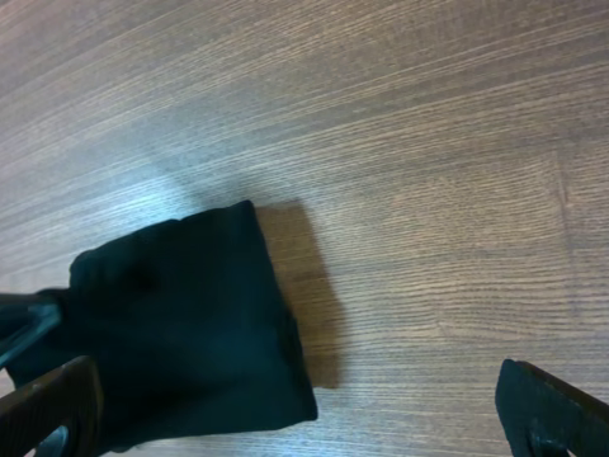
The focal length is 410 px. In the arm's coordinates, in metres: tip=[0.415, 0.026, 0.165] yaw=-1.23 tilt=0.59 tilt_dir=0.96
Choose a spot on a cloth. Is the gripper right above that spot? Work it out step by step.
Cloth: at (178, 317)
Going straight down, the gripper lands at: (409, 293)
Gap right in the image ≈ -0.135 m
Gap up in the image ≈ -0.017 m
Image right, in the arm's axes = (cos(yaw), sin(yaw)) = (cos(-1.23), sin(-1.23)) = (0.334, -0.942)
Image up, in the arm's axes = (-sin(yaw), cos(yaw)) = (0.942, 0.334)
Move = gap right × image right + gap up × image up = -0.135 × (0.334, -0.942) + (-0.017) × (0.942, 0.334) = (-0.061, 0.121) m
New position = tip + move = (0.415, 0.026) + (-0.061, 0.121) = (0.354, 0.147) m
Length of the move = √((-0.061)² + 0.121²) = 0.136 m
Lined up (within 0.02 m)? 0.136 ≥ 0.02, so no
